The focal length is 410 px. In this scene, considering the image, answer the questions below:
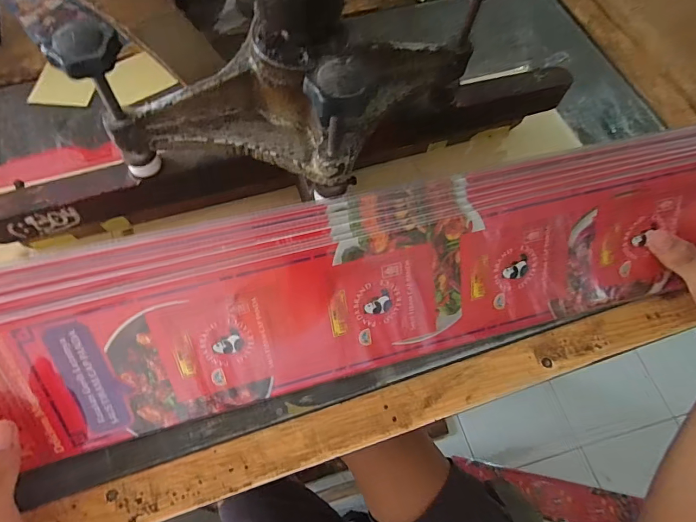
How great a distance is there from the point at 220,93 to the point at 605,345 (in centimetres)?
34.7

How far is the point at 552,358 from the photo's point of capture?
33.3cm

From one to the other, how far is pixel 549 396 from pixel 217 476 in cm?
119.4

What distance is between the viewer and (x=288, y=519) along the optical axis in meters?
0.488

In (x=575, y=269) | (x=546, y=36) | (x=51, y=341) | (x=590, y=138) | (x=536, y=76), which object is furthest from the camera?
(x=546, y=36)

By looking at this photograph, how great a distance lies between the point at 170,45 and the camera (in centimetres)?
30.9

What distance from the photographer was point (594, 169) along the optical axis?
1.023ft

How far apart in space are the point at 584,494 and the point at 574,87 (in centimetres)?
113.3

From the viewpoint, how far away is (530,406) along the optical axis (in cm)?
124.0

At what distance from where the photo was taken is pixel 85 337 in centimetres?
24.0

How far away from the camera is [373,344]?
29.9 centimetres

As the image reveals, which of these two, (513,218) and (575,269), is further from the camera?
(575,269)

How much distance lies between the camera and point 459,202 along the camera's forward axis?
0.950 ft

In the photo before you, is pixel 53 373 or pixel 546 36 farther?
pixel 546 36

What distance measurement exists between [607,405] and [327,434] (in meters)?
1.145

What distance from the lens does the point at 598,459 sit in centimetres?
115.5

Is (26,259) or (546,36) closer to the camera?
(26,259)

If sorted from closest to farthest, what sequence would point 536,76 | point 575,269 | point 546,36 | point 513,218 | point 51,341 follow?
1. point 51,341
2. point 513,218
3. point 575,269
4. point 536,76
5. point 546,36

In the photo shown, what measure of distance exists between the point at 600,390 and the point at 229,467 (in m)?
1.187

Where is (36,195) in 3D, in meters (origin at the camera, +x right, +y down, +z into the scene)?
(-0.224, -0.046, 0.282)

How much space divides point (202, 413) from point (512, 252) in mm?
250

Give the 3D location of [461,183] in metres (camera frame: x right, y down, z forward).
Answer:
(0.078, -0.053, 0.298)

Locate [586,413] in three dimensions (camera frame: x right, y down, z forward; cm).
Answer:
(66.5, 43.2, 117.5)
